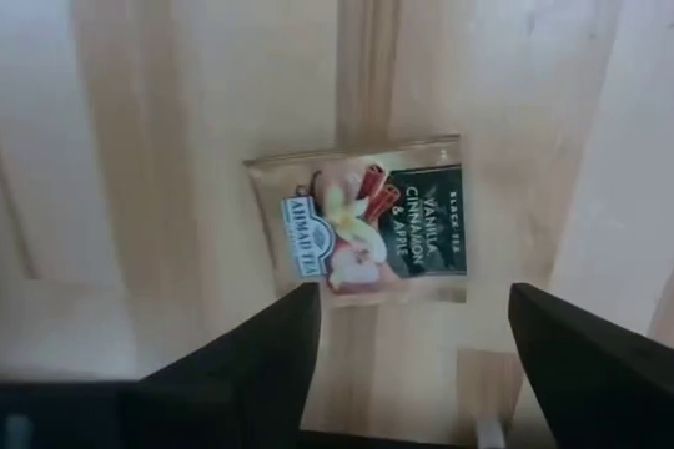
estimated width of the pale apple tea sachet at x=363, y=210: 7.5 cm
